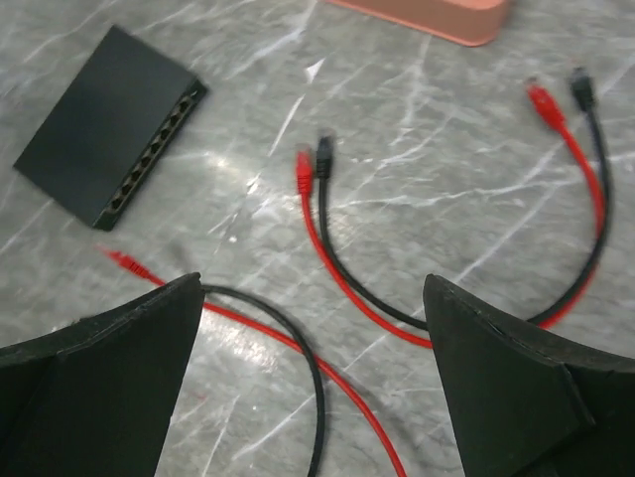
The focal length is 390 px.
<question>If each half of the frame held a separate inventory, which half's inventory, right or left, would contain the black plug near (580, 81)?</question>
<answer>Right.</answer>
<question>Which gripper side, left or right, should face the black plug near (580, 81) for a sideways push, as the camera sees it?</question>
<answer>Right.</answer>
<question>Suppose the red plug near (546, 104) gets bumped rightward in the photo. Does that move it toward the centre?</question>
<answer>No.</answer>
